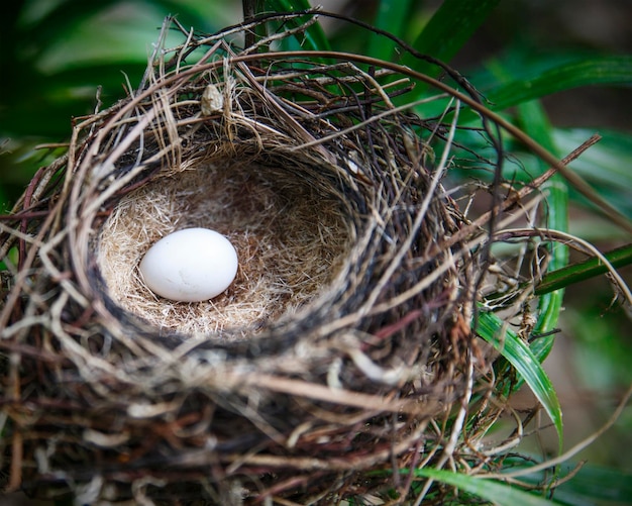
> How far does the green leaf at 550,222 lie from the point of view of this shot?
242 mm
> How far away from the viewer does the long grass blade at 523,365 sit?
209 mm
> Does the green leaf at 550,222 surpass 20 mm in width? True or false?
False
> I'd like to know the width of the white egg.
21 mm
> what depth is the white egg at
229 mm
